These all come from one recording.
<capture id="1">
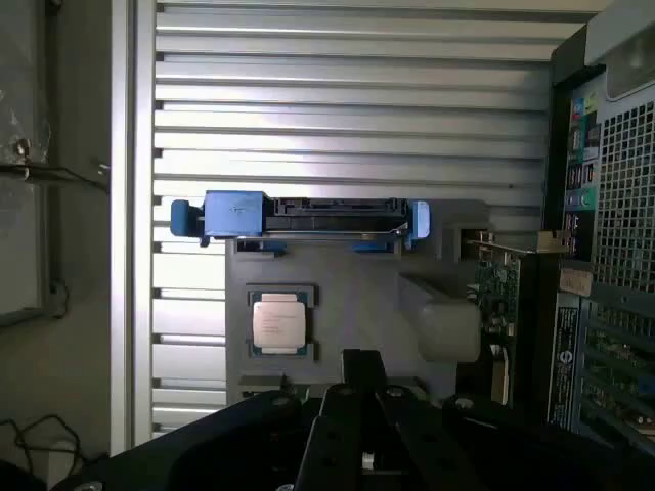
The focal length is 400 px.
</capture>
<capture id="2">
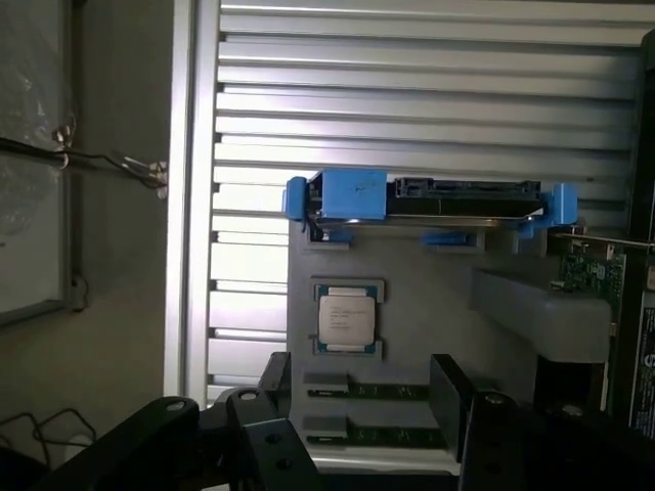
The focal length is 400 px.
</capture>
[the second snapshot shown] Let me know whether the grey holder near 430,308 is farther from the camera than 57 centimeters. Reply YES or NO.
NO
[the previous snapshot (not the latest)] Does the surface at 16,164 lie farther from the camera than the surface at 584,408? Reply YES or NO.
YES
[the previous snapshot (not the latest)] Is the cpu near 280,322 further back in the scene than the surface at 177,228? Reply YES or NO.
YES
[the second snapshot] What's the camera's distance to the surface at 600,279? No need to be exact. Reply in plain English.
Measured from the camera, the surface at 600,279 is 25 centimeters away.
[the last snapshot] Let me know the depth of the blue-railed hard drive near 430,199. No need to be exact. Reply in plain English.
The z-distance from the camera to the blue-railed hard drive near 430,199 is 17 centimeters.
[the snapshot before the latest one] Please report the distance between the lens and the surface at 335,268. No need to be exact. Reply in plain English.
The estimated depth of the surface at 335,268 from the camera is 33 centimeters.
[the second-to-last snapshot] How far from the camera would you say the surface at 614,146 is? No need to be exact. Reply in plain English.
Along the camera's viewing axis, the surface at 614,146 is 26 centimeters out.
